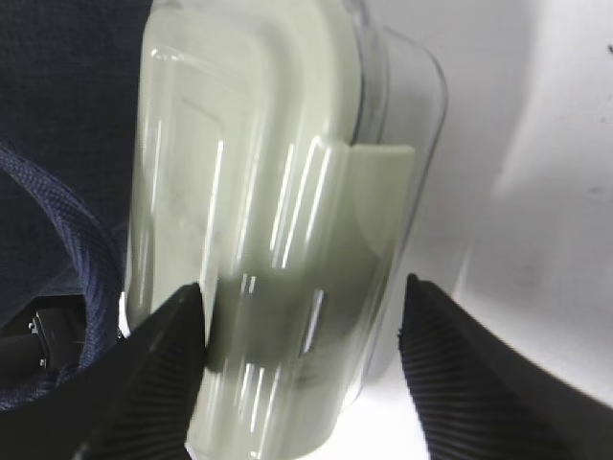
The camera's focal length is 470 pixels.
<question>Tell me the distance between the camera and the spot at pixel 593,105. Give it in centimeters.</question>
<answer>10.7 cm</answer>
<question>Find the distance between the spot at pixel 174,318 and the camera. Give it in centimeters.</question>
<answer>10.0 cm</answer>
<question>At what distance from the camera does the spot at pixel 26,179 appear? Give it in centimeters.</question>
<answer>14.4 cm</answer>
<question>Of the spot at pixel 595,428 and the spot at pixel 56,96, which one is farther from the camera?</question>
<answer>the spot at pixel 56,96</answer>
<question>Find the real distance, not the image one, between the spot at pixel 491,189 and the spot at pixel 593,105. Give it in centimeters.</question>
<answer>3.1 cm</answer>
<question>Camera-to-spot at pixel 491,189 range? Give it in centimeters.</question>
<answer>12.8 cm</answer>
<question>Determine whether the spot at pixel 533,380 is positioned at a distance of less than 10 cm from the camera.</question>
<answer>yes</answer>
